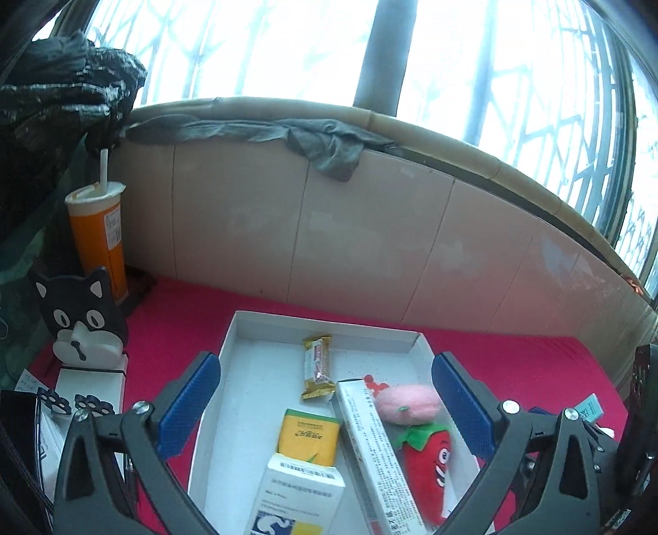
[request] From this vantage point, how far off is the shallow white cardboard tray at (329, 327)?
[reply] 31.7 cm
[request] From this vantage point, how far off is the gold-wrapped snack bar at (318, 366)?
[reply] 26.9 cm
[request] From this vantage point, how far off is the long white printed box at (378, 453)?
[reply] 17.3 cm
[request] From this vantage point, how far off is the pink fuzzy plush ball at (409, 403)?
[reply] 20.7 cm
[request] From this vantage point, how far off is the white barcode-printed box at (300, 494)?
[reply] 11.2 cm
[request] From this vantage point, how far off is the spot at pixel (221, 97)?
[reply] 26.2 cm
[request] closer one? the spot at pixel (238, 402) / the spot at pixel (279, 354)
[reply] the spot at pixel (238, 402)
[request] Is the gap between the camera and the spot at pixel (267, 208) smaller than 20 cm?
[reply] no
